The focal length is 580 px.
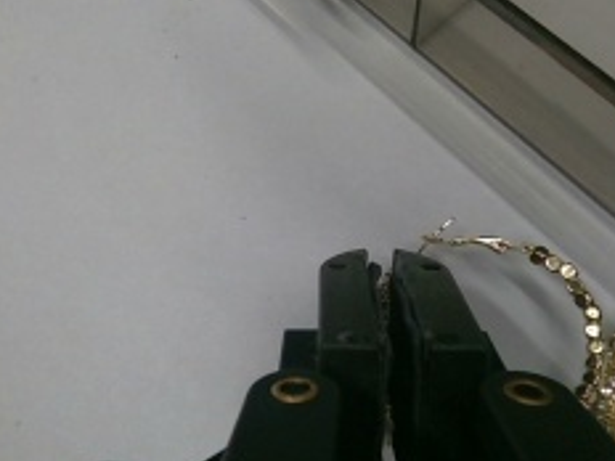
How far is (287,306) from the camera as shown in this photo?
0.114m

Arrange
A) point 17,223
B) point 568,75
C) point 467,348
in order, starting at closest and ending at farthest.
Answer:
point 467,348, point 568,75, point 17,223

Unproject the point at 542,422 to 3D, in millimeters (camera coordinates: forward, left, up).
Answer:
(59, -25, -20)

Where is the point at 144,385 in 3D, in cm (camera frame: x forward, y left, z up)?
(11.1, 3.1, -3.0)

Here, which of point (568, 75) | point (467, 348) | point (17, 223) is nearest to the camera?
point (467, 348)

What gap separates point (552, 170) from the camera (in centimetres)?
12.0

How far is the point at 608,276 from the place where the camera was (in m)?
0.111

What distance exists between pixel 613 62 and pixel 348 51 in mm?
59

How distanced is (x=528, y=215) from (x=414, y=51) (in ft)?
0.150

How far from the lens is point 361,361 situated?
70 mm

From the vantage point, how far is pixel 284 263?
117mm

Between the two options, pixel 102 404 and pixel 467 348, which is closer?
pixel 467 348

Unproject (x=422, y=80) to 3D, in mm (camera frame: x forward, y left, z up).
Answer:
(129, -26, 33)

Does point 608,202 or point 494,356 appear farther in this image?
point 608,202

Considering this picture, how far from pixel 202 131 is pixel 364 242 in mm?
44

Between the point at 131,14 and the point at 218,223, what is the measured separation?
0.060 m

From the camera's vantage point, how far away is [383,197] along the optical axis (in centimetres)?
12.0

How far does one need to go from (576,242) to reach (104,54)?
0.114m

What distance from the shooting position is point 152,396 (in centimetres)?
11.0

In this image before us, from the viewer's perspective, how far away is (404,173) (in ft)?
0.399

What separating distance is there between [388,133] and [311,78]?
22 mm

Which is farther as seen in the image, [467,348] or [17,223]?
[17,223]

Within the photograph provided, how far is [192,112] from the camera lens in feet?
0.431
